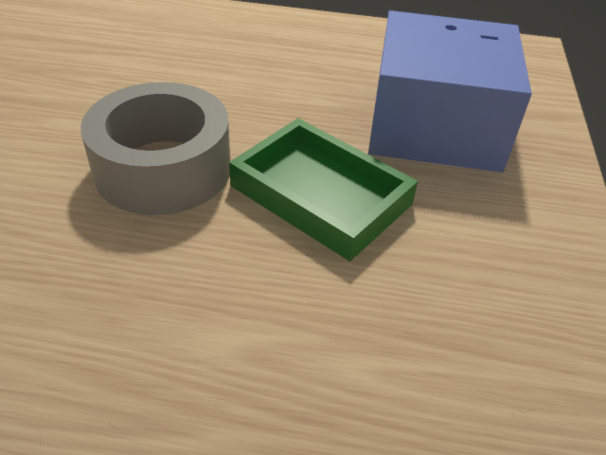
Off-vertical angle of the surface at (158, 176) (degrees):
0°
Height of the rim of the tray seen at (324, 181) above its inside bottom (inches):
0.7 inches
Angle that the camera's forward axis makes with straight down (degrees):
45°
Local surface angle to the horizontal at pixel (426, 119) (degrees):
90°
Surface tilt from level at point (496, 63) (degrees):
0°
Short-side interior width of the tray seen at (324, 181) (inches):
2.7 inches
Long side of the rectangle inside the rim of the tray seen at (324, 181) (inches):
4.2 inches
